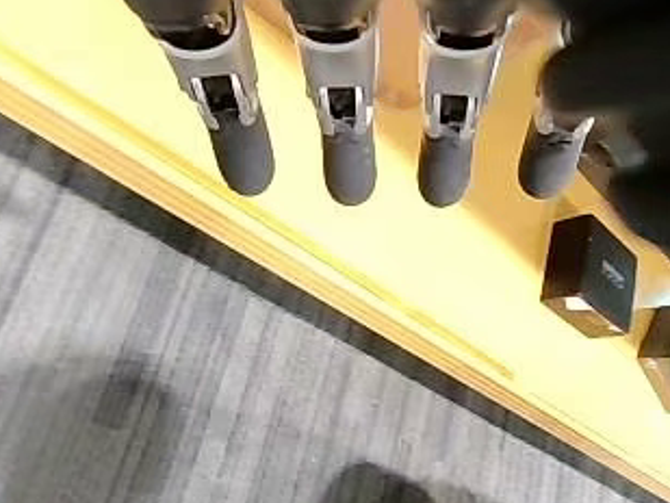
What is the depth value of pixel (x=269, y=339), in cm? Estimated at 66.6 centimetres.
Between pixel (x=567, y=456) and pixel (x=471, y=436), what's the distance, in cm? I get 22.2 centimetres.
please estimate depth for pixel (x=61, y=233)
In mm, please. It's about 560 millimetres away.
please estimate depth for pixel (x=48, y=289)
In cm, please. About 54.5 centimetres.
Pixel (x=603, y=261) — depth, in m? Roughly 0.674 metres from the viewpoint.
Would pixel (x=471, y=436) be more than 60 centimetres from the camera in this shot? Yes.
